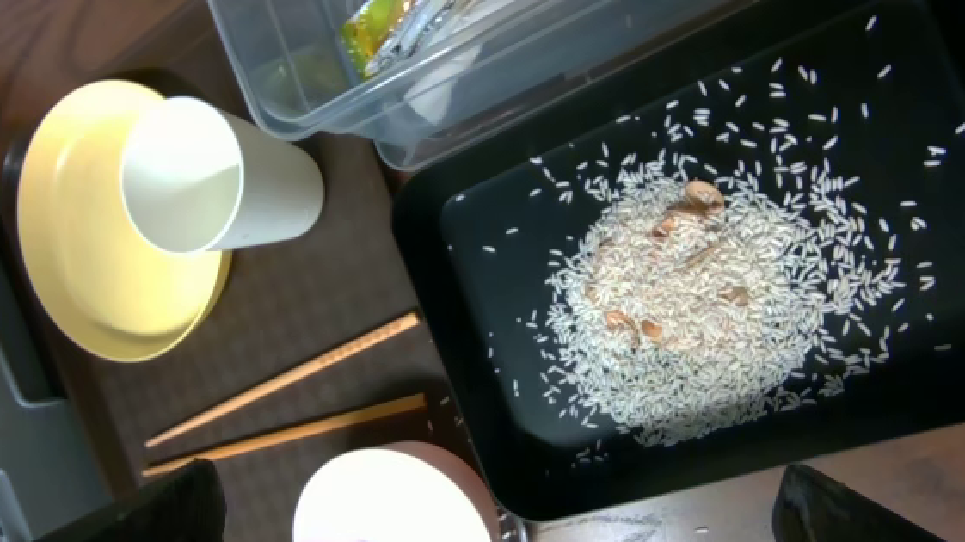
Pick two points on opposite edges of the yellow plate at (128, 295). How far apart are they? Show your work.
Real span ≈ 18.1 cm
Opposite edges: (60, 102), (164, 351)
Apparent span = √((164 − 60)² + (351 − 102)²) = 270 px
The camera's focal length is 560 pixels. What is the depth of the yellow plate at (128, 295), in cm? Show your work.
Distance = focal length × real span / apparent span = 560 × 18.1 / 270 = 37.5 cm
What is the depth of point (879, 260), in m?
0.253
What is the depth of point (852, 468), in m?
0.268
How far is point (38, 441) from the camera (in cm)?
39.9
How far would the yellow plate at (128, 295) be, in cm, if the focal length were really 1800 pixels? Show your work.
Distance = focal length × real span / apparent span = 1800 × 18.1 / 270 = 120.7 cm
